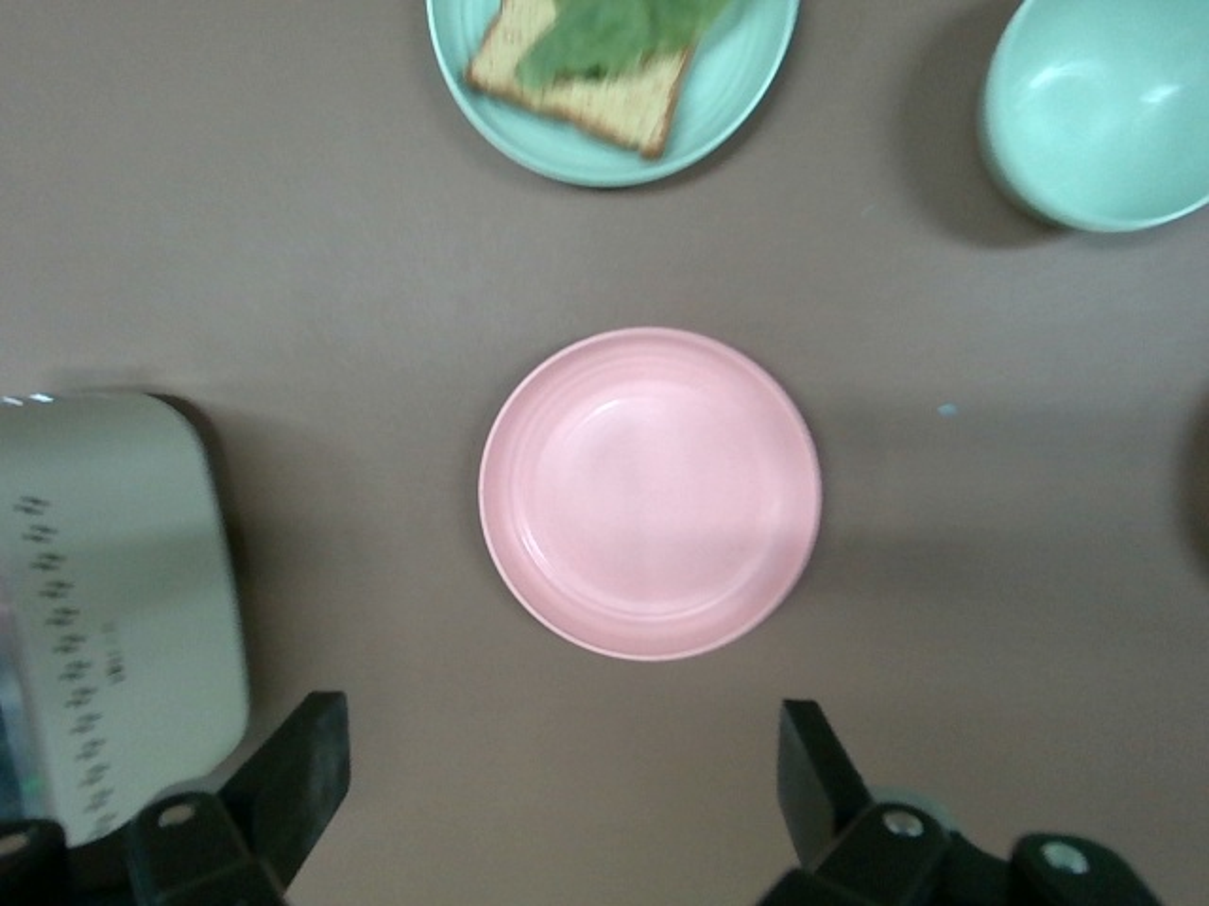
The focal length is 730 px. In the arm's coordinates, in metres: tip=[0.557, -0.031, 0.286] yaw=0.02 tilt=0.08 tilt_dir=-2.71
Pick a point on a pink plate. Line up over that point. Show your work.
Pink plate: pixel (652, 491)
Where the gripper would land: (627, 505)
Error right in the picture ≈ 0.015 m
Error up in the picture ≈ 0.009 m
Picture right, in the arm's axes = (cos(yaw), sin(yaw)) = (cos(0.02), sin(0.02)) = (1.000, 0.020)
Picture up, in the arm's axes = (-sin(yaw), cos(yaw)) = (-0.020, 1.000)
Move = error right × picture right + error up × picture up = 0.015 × (1.000, 0.020) + 0.009 × (-0.020, 1.000) = (0.015, 0.009) m
Target = tip + move = (0.557, -0.031) + (0.015, 0.009) = (0.572, -0.022) m
Distance to move = √(0.015² + 0.009²) = 0.017 m
Lined up already (within 0.02 m)? 0.017 < 0.02, so yes
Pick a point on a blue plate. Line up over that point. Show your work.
Blue plate: pixel (737, 61)
Where the gripper would land: (627, 505)
Error right in the picture ≈ 0.066 m
Error up in the picture ≈ 0.252 m
Picture right, in the arm's axes = (cos(yaw), sin(yaw)) = (cos(0.02), sin(0.02)) = (1.000, 0.020)
Picture up, in the arm's axes = (-sin(yaw), cos(yaw)) = (-0.020, 1.000)
Move = error right × picture right + error up × picture up = 0.066 × (1.000, 0.020) + 0.252 × (-0.020, 1.000) = (0.061, 0.253) m
Target = tip + move = (0.557, -0.031) + (0.061, 0.253) = (0.618, 0.222) m
Distance to move = √(0.061² + 0.253²) = 0.260 m
Lined up already (within 0.02 m)? 0.260 ≥ 0.02, so no
